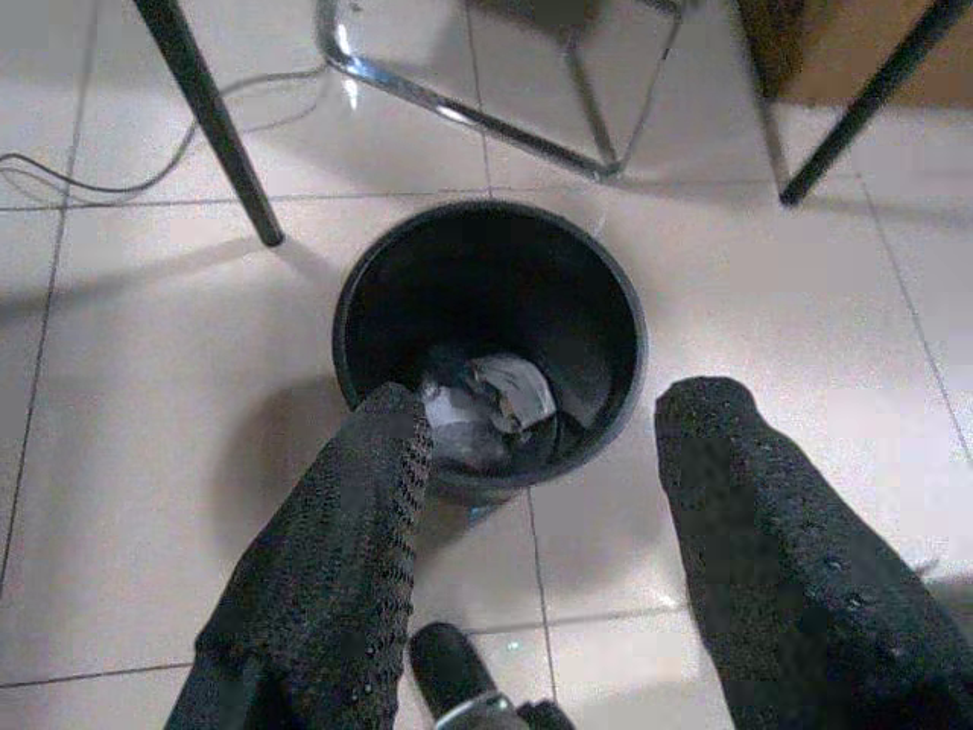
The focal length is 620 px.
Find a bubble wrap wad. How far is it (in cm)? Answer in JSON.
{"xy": [826, 634], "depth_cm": 5.8}
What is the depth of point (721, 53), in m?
0.917
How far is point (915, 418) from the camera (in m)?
0.752
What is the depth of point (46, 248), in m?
0.736
